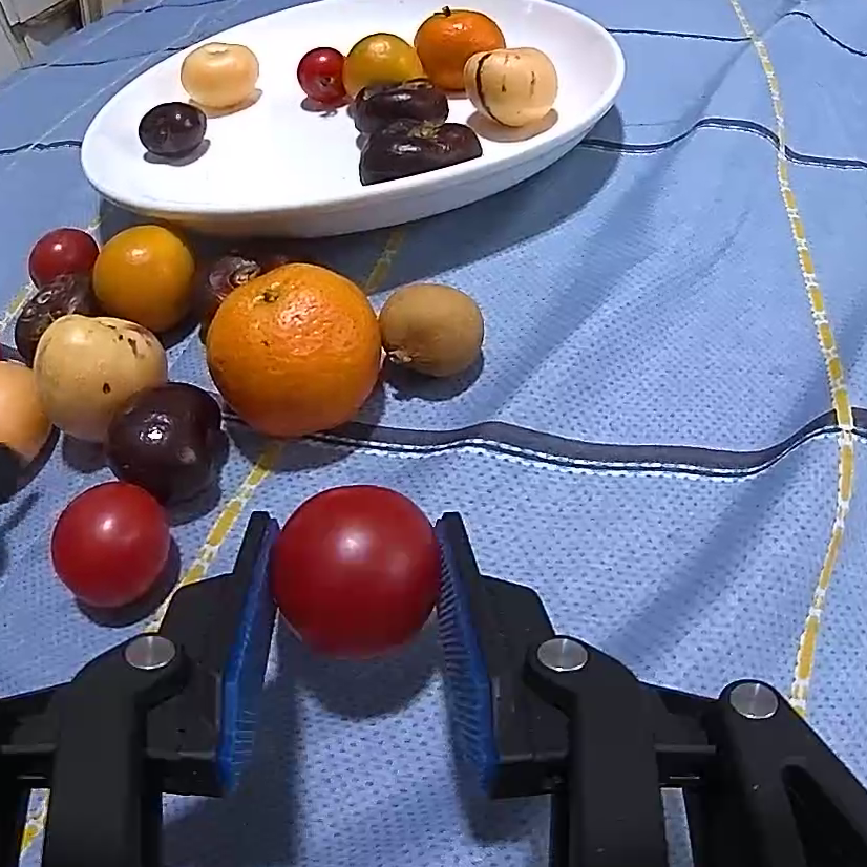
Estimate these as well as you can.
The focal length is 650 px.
[request] The round orange-yellow fruit near [297, 338]: how wide? Give it in centimetres. Leave out the unit.
[reply] 4.5
[request] Would you say the white plate near [279, 167] or the round orange-yellow fruit near [297, 338] is farther from the camera?
[reply] white plate
